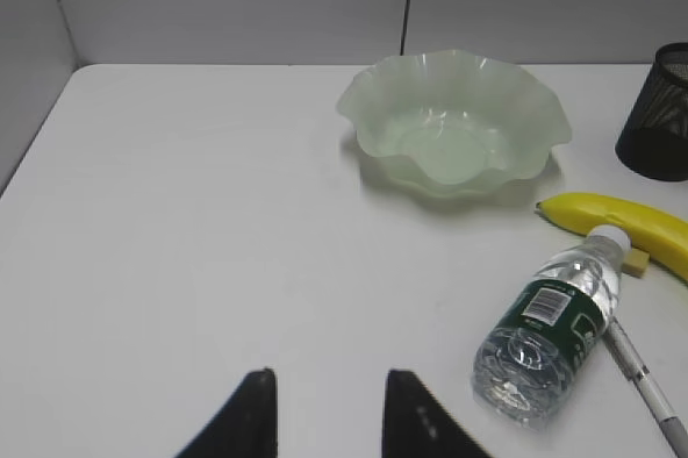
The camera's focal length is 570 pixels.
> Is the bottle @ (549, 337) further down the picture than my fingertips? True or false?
false
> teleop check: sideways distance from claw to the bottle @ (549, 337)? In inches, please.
5.5 right
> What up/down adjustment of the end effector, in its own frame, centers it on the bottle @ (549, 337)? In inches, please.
3.9 down
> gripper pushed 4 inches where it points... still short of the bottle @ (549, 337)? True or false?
true
